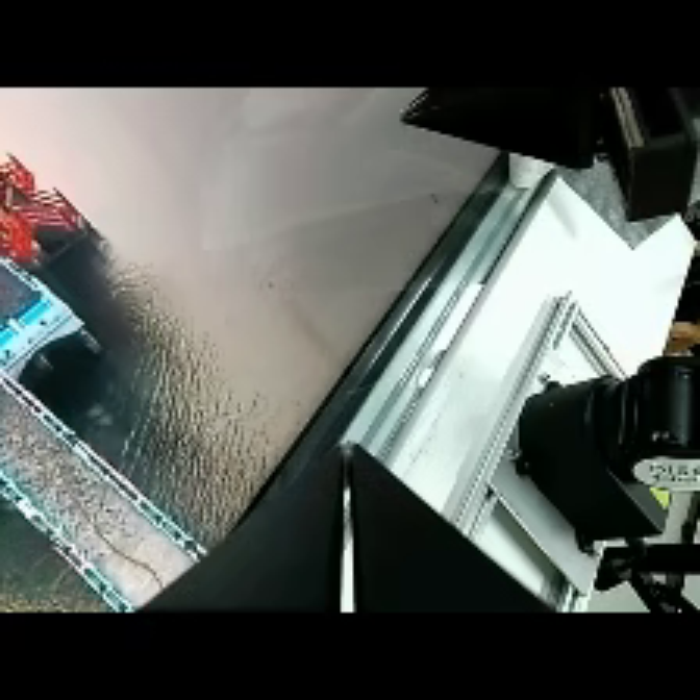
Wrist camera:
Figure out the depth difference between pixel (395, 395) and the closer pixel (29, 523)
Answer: about 0.444 m
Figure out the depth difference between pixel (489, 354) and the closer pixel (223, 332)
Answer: about 0.176 m
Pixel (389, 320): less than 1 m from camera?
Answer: yes
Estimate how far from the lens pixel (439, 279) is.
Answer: about 0.648 m
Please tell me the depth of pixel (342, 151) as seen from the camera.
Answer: about 0.608 m
